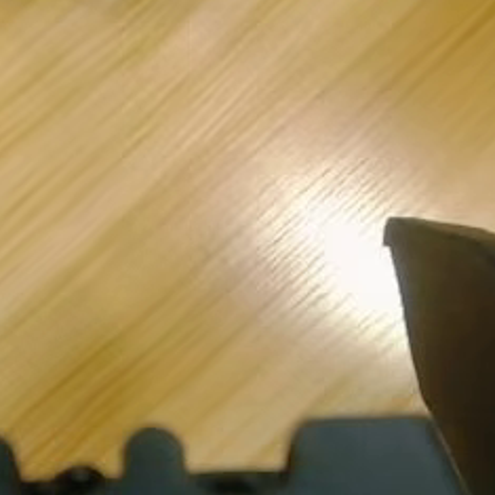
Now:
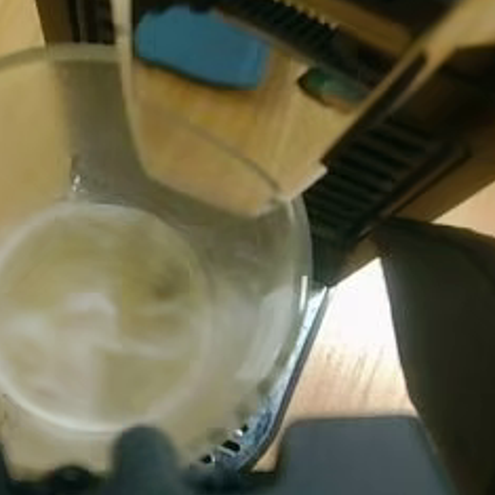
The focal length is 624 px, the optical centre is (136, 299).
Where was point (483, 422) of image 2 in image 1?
on the gripper
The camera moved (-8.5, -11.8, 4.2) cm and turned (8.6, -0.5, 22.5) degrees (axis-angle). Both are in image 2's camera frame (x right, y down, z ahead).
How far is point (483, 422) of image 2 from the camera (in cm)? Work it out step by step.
Same point in image 1: it moves with the camera, so can't triangulate
Depth ≈ 8.7 cm
